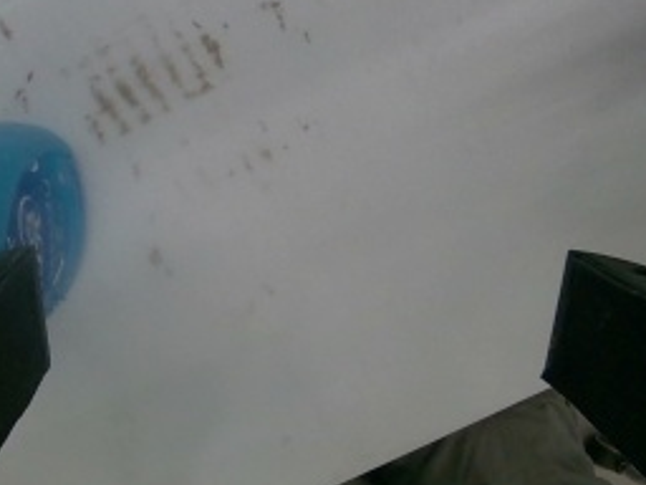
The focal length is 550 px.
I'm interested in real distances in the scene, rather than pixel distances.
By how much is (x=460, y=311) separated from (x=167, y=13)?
20.9 cm

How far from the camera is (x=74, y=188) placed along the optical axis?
241 millimetres

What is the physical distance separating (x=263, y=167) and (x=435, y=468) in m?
0.319

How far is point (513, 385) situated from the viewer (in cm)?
31.9

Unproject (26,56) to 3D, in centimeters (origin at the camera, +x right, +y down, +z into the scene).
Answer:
(-13.5, -8.5, 23.2)

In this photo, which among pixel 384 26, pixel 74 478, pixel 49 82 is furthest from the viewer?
pixel 74 478

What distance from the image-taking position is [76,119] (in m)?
0.242

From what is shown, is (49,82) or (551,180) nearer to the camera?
(49,82)

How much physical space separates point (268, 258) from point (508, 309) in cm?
13.1

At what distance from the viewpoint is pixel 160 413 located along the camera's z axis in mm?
285

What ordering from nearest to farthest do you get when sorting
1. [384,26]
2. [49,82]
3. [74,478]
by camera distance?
[49,82] < [384,26] < [74,478]

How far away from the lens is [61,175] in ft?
0.729

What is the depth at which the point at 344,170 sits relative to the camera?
0.272m

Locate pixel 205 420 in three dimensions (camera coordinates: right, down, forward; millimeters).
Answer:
(-64, 96, 291)

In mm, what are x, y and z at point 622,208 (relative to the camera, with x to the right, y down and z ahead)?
(151, -18, 304)

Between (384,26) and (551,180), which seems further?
(551,180)

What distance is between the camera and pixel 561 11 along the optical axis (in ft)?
0.896

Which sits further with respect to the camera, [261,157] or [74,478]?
[74,478]

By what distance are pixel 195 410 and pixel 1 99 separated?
0.184m

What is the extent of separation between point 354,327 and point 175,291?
0.312 ft

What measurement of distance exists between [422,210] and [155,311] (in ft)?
0.474

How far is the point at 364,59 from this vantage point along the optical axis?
10.27 inches

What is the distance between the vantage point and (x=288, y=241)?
0.276m
